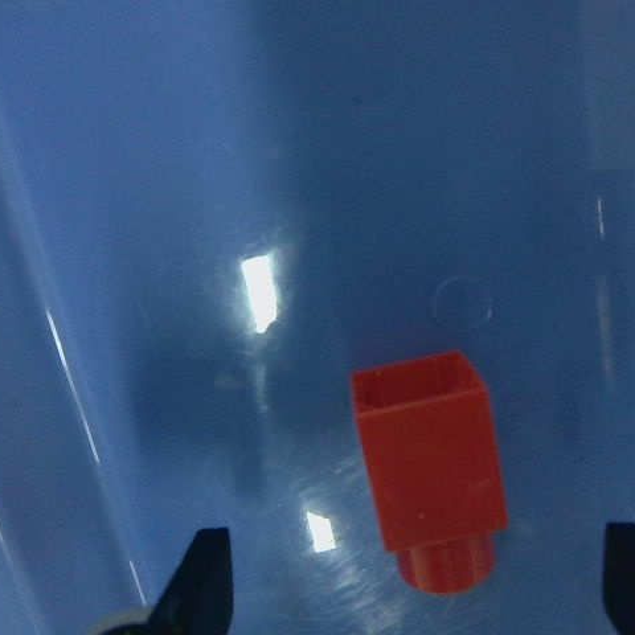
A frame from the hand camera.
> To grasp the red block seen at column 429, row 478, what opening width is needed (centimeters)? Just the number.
3.2
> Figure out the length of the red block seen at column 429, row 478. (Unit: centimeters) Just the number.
6.1
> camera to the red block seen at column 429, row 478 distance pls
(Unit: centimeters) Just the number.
14.9
